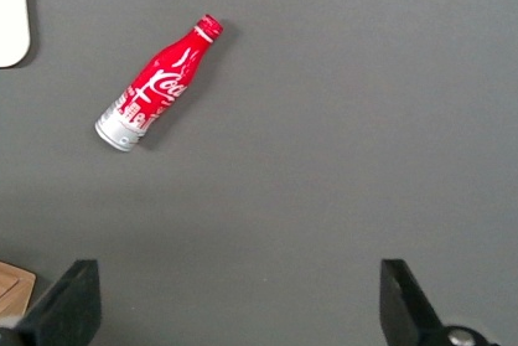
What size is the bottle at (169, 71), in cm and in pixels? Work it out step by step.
True size ≈ 18.2 cm
Edges: (106, 141), (216, 21)
Apparent size = √((216 - 106)² + (141 - 21)²) = 163 px
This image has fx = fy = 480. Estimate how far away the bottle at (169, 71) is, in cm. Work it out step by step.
Depth = focal length · true size / apparent size = 480 · 18.2 / 163 = 53.6 cm
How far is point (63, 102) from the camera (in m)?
0.598
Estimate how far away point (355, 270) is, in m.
0.617
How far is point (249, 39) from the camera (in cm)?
58.8
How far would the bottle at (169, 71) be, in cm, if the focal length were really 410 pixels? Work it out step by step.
Depth = focal length · true size / apparent size = 410 · 18.2 / 163 = 45.8 cm
